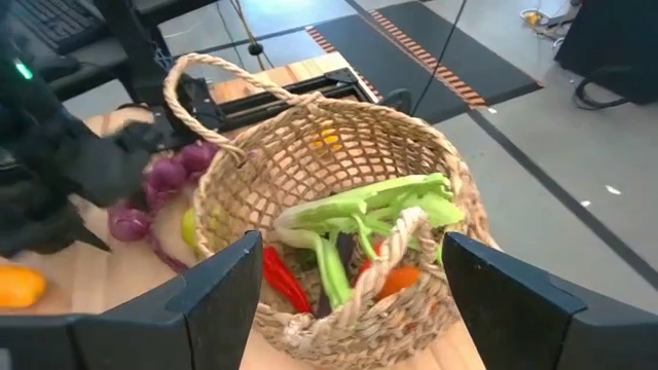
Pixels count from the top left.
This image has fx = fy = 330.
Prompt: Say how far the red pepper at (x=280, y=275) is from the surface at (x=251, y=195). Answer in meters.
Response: 0.12

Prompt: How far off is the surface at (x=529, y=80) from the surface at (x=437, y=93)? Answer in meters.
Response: 0.60

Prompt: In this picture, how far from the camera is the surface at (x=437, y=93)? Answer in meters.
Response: 2.01

